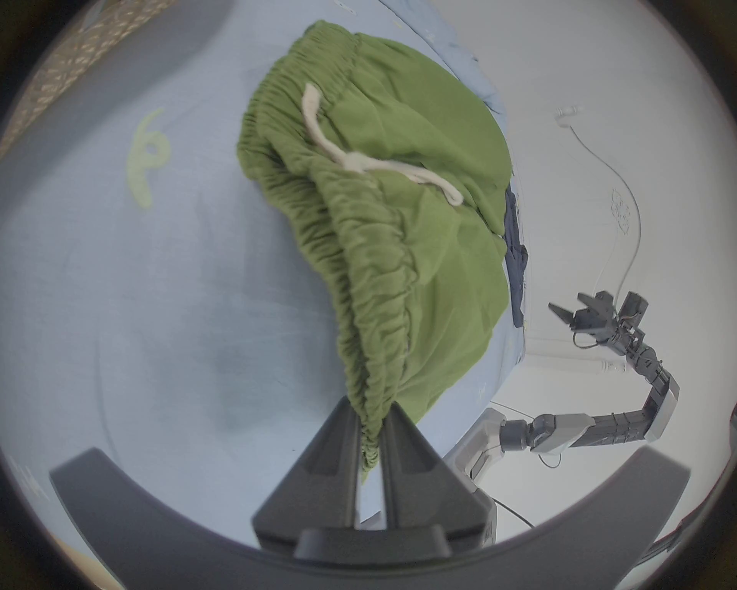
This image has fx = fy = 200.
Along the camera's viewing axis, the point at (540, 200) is 0.76 metres out.
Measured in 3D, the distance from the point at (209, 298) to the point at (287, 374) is 0.06 metres.
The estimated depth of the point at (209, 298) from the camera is 0.07 metres.
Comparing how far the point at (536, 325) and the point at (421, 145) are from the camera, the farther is the point at (536, 325).
